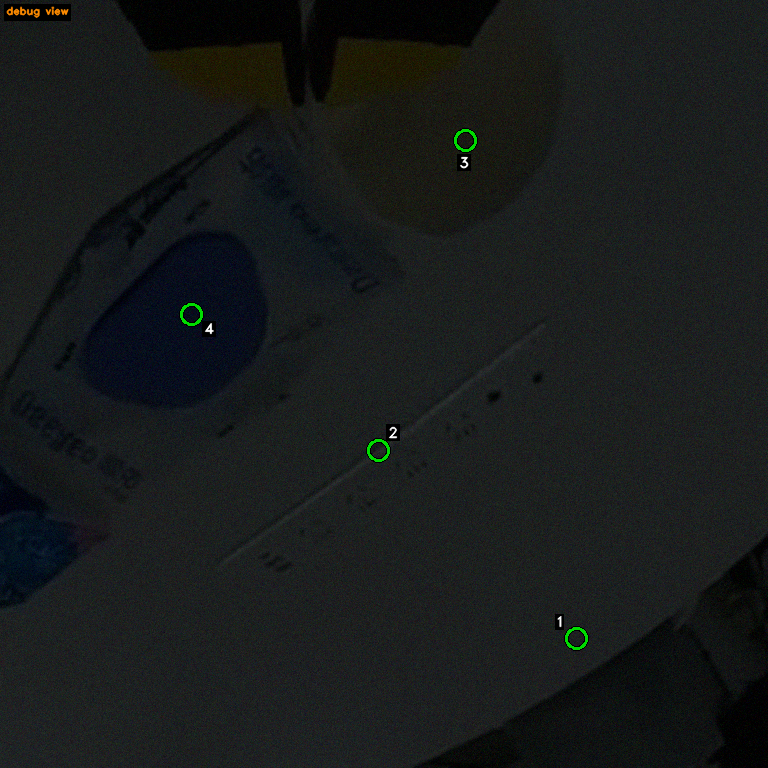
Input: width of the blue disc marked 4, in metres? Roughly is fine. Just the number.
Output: 0.07
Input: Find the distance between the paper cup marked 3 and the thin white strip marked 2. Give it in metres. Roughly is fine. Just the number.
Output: 0.27
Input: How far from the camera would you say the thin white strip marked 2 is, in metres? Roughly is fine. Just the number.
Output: 0.38
